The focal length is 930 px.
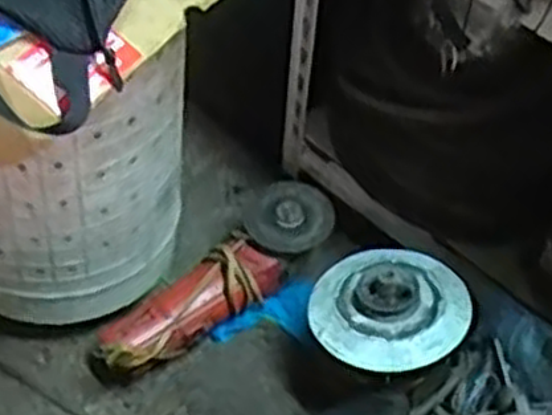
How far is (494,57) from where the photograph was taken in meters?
0.912

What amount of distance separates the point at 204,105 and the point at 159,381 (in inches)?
16.24

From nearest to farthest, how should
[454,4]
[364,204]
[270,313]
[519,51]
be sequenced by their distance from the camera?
1. [454,4]
2. [519,51]
3. [270,313]
4. [364,204]

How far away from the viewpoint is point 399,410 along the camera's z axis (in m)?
0.846

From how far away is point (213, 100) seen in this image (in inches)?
47.63

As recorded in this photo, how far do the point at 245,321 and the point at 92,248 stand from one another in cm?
21.3

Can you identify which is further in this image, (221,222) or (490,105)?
(221,222)

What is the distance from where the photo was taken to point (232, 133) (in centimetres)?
122.8

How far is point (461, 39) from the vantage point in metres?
0.839

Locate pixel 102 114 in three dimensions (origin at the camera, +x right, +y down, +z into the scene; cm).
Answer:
(-14.1, -7.5, 75.8)

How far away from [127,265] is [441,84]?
1.186 ft

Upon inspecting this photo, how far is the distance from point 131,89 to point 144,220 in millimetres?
171

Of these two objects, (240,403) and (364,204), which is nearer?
(240,403)

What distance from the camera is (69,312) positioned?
0.936 metres

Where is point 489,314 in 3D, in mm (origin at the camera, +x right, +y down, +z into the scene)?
(220, 111, 954)

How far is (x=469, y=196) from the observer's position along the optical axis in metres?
1.007

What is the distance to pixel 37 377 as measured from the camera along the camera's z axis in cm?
95.2

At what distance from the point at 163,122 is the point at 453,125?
303mm

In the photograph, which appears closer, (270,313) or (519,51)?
(519,51)

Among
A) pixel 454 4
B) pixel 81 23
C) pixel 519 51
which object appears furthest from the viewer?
pixel 519 51

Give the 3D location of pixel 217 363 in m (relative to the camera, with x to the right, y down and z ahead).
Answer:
(-0.060, 0.161, 0.958)

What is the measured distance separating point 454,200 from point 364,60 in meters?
0.179

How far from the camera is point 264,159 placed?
1.226 meters
